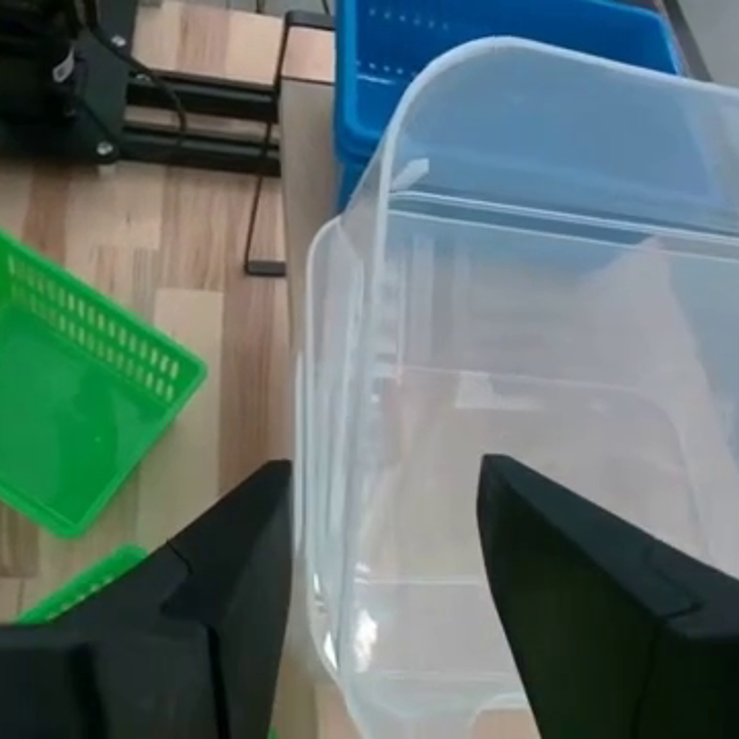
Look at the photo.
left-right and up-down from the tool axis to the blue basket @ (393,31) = right by 0.022 metres and up by 0.095 metres
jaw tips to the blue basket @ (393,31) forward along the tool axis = 0.253 metres
